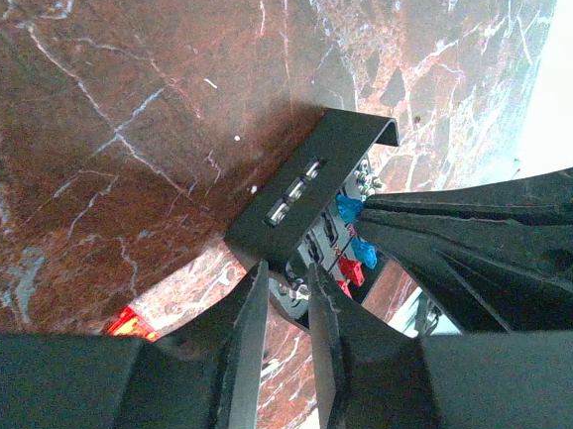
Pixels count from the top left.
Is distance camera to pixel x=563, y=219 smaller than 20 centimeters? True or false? True
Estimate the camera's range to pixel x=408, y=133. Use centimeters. Around 27 centimeters
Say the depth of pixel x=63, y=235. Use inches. Around 4 inches
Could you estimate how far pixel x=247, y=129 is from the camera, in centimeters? Around 15 centimeters
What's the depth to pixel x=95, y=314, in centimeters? Around 12 centimeters
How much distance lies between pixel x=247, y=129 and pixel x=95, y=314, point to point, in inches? Around 3 inches
